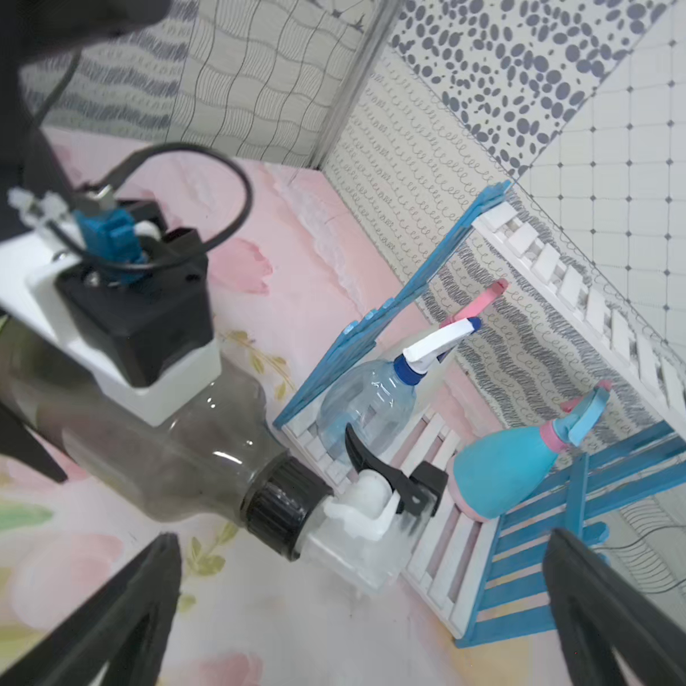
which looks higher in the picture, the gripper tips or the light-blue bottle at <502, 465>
the light-blue bottle at <502, 465>
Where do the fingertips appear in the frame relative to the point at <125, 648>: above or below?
above
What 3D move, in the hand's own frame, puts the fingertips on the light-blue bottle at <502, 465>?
16.3 cm to the right, then 23.3 cm down, then 27.0 cm forward
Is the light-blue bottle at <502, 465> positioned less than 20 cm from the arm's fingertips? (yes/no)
no
